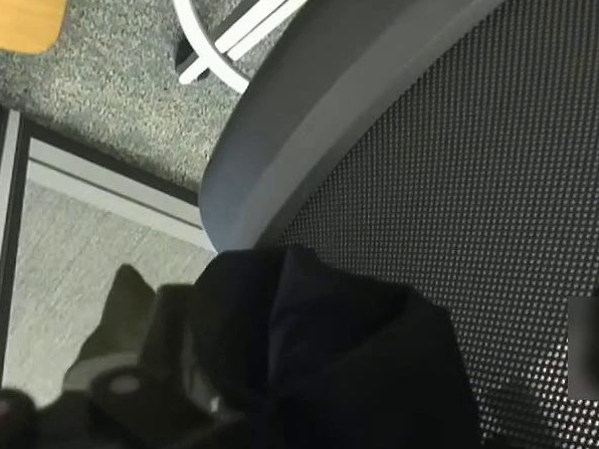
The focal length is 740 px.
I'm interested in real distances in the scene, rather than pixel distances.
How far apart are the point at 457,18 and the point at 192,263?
1.446 meters

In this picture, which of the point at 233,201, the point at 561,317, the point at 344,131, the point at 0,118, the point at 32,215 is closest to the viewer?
the point at 561,317

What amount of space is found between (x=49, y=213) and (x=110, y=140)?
0.883 feet

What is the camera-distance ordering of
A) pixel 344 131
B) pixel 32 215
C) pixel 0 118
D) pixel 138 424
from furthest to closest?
pixel 32 215
pixel 0 118
pixel 344 131
pixel 138 424

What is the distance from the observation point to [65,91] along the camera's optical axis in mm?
1373

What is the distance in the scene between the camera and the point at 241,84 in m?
1.103

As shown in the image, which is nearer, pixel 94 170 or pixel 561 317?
pixel 561 317

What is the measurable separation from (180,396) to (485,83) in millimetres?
306

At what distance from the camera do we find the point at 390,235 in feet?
1.308

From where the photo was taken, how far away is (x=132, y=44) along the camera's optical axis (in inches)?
52.65

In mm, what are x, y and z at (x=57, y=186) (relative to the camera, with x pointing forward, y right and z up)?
(1425, -477, 75)

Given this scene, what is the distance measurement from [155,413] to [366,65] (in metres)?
0.326

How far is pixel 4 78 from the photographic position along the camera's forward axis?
1.331m

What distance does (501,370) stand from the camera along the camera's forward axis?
1.126 feet

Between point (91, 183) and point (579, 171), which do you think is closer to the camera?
point (579, 171)

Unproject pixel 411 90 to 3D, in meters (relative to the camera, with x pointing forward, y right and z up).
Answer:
(0.403, 0.060, 0.073)

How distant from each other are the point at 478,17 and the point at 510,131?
63 mm

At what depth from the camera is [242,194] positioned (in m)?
0.490

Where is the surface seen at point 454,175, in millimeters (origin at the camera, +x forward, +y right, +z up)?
(382, 79, 25)

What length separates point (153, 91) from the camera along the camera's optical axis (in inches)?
55.59

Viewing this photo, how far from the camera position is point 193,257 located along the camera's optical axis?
1.752 m

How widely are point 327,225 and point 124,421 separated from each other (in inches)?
12.99

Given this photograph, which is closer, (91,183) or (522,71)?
(522,71)
